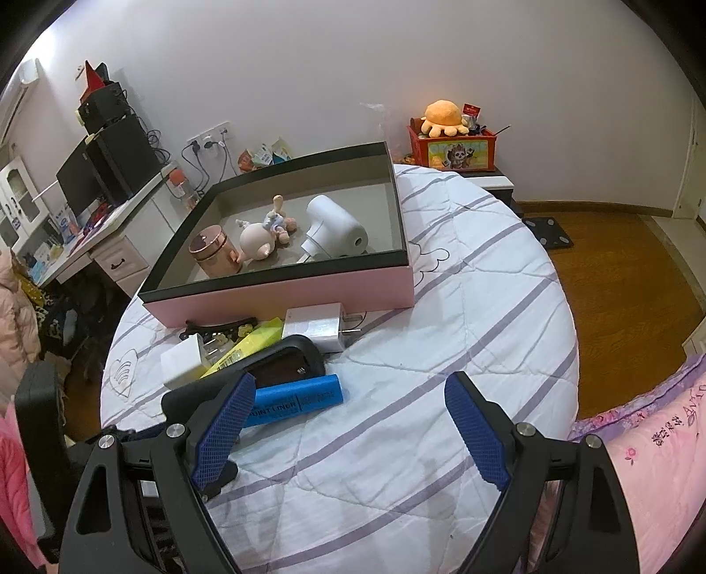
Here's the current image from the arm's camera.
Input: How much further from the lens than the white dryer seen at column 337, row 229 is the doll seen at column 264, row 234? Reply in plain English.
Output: With the white dryer seen at column 337, row 229 set to zero depth, the doll seen at column 264, row 234 sits at 1.9 inches.
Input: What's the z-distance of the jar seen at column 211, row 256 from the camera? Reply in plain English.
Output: The distance between the camera and the jar seen at column 211, row 256 comes out to 10.3 inches.
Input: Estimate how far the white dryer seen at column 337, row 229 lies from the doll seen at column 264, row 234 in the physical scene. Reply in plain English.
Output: The distance separating the doll seen at column 264, row 234 and the white dryer seen at column 337, row 229 is roughly 3.7 inches.
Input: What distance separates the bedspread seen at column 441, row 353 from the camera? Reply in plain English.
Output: From the viewpoint of this photo, the bedspread seen at column 441, row 353 is 7.3 inches away.
